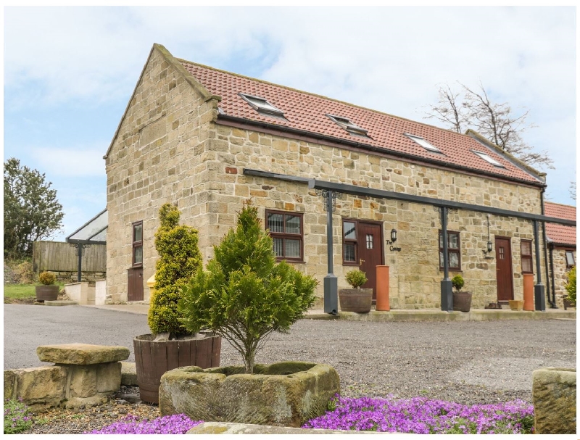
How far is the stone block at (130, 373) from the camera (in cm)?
560.5
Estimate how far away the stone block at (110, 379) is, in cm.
527.7
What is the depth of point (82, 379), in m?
5.062
